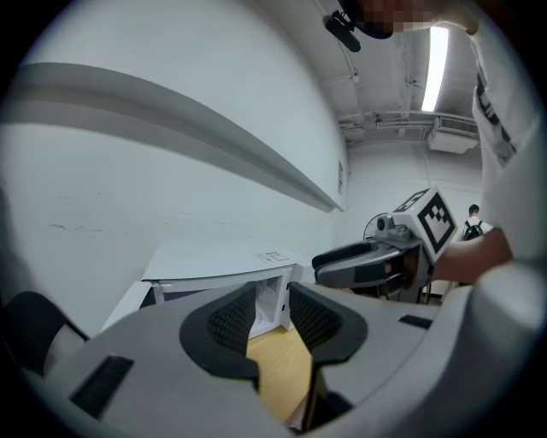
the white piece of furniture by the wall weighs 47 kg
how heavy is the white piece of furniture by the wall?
47 kg
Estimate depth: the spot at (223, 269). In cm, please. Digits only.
25.7
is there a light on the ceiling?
yes, a long bright one
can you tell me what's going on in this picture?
it's a wide-angle view from a gripper in a white-walled room, with a white piece of furniture ahead, another handheld device with a black and white marker on the right, and people on the right side.
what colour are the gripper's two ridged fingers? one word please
black
